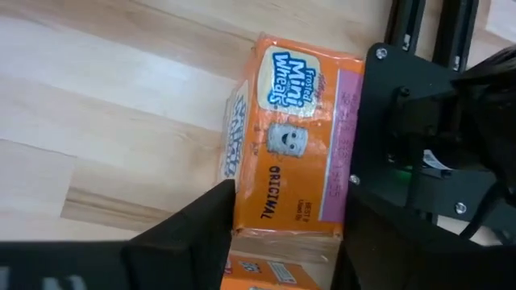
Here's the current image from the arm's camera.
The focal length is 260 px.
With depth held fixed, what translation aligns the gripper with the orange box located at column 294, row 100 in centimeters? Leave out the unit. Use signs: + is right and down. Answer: (0.1, -4.0)
